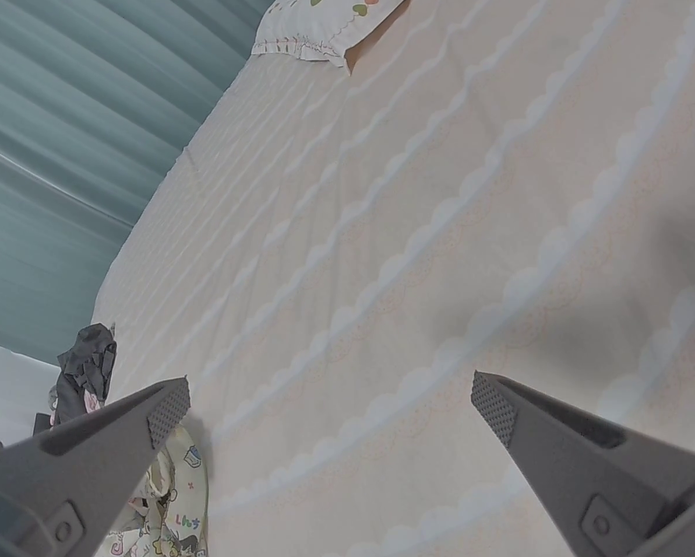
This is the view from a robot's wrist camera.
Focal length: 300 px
Of point <378, 167> and point <377, 358>, the one with the larger depth is point <378, 167>.
Checking point <304, 116> against point <326, 297>, the farther from the camera turns out to be point <304, 116>.
Point <268, 221> has a depth from the camera of 37.2 cm.
The direct distance between point <326, 297> and point <304, 116> works out to 30.5 cm.
In camera coordinates, point <162, 191> has a depth of 106.4 cm.
Point <194, 210> lies at roughly 61.8 cm from the camera.
The distance separating point <162, 191> and point <378, 167> is roughly 113.9 cm.
A straight line from point <268, 221> to point <377, 358> would be 23.9 cm long.
